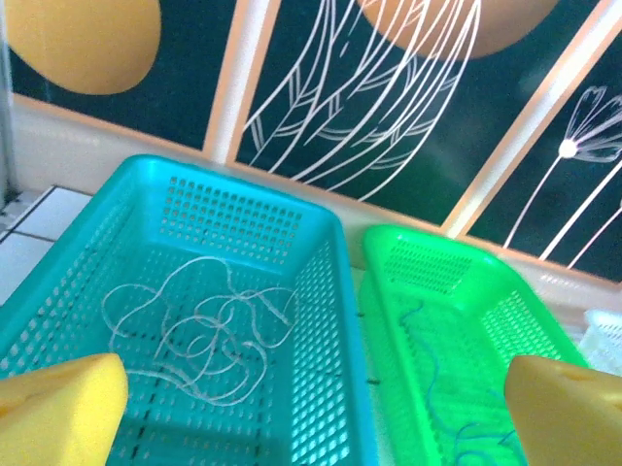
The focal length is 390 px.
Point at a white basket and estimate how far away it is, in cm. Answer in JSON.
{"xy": [601, 344], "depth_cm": 50.7}
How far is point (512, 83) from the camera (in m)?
0.440
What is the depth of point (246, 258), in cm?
50.5
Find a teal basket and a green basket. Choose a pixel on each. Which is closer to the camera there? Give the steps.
Teal basket: pixel (162, 213), depth ≈ 46.9 cm
Green basket: pixel (450, 313), depth ≈ 58.7 cm
Compare the depths: 46.9 < 58.7
Closer to the camera: teal basket
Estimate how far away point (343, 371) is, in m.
0.320
